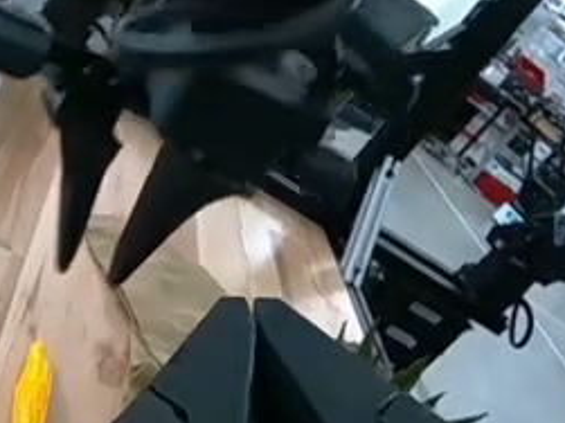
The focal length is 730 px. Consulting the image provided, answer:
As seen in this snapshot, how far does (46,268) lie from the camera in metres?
0.437

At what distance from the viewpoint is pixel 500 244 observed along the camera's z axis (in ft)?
3.043

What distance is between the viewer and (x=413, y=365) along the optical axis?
0.927 m

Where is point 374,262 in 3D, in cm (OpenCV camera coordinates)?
(10.7, 6.0, 88.9)

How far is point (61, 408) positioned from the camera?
14.06 inches

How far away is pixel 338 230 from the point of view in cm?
83.6

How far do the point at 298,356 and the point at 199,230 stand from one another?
1.769ft

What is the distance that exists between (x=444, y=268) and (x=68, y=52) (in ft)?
2.404

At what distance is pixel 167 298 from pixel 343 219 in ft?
1.255

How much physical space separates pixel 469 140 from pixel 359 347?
4.162 metres

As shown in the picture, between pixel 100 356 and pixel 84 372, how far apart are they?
0.019 m

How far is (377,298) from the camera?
0.905 m

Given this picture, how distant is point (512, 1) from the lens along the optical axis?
0.763 meters

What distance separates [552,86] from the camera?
4401mm

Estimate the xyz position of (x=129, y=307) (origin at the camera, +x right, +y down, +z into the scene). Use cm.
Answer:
(-9.8, 6.1, 45.6)

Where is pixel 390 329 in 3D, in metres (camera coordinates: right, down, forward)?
(0.129, 0.145, 0.918)

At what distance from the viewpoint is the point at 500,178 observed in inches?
177.64

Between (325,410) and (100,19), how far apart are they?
722mm
